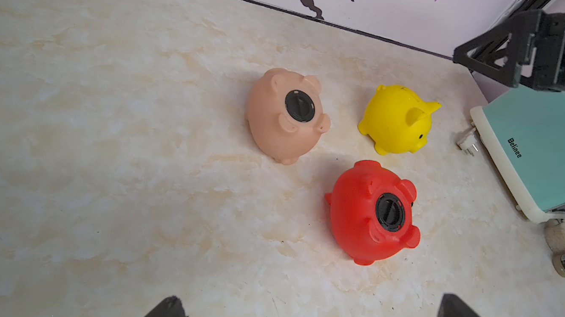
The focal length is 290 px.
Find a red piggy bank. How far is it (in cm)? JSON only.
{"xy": [371, 198], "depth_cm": 33.3}
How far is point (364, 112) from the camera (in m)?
0.523
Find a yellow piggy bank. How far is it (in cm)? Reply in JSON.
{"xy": [396, 122], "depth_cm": 46.7}
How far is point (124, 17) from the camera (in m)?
0.450
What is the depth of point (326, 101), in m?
0.534
